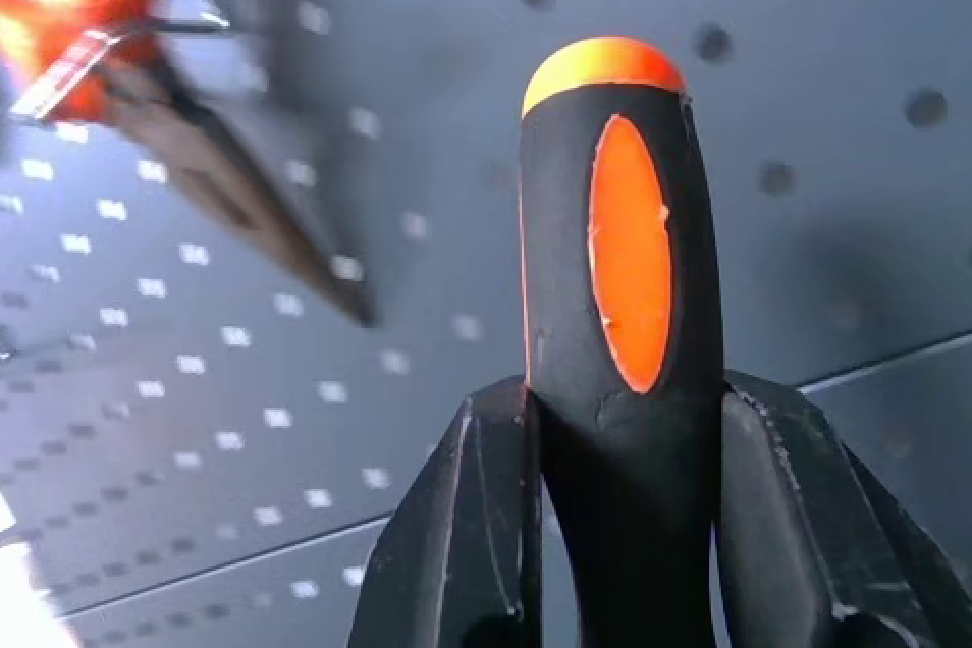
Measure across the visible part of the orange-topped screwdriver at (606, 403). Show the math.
True size ≈ 2.0 cm
Opposite edges: (540, 406), (721, 399)
Size in pixels = √((721 − 540)² + (406 − 399)²) = 181 px
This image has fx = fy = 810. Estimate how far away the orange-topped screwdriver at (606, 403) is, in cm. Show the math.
Depth = focal length × true size ÷ size in pixels = 810 × 2.0 ÷ 181 = 9.0 cm
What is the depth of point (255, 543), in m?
0.243
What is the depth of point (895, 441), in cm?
15.5
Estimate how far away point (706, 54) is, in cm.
14.3
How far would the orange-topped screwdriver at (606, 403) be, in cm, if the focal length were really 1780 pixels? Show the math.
Depth = focal length × true size ÷ size in pixels = 1780 × 2.0 ÷ 181 = 19.7 cm
